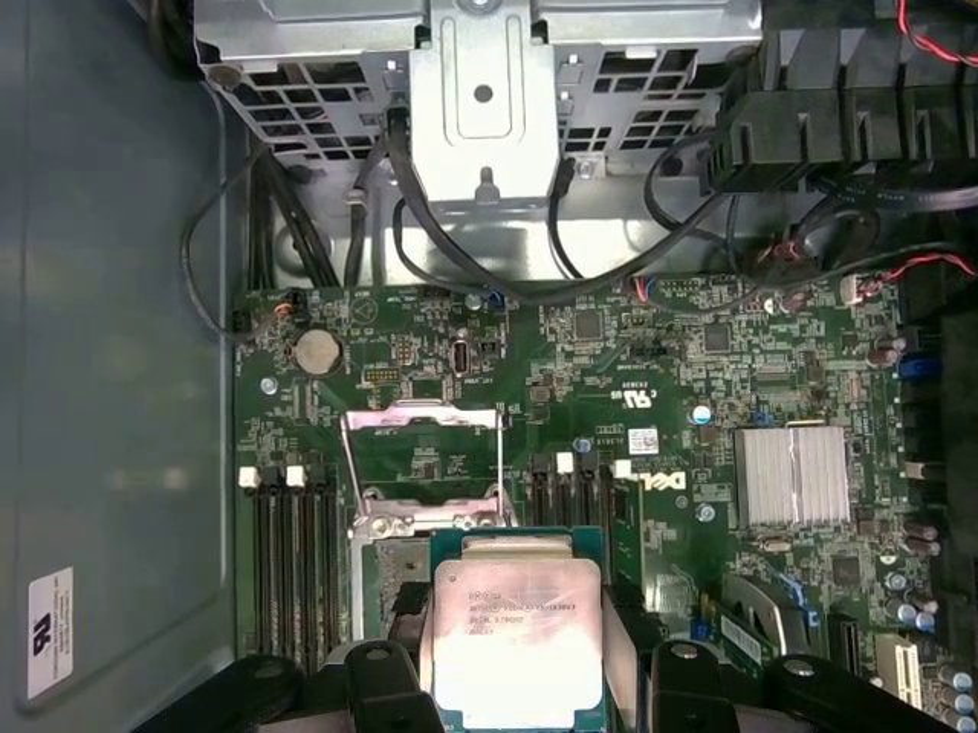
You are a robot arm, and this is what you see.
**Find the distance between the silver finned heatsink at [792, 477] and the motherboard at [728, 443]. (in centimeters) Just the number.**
2.9

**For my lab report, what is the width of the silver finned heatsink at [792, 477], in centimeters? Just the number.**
4.6

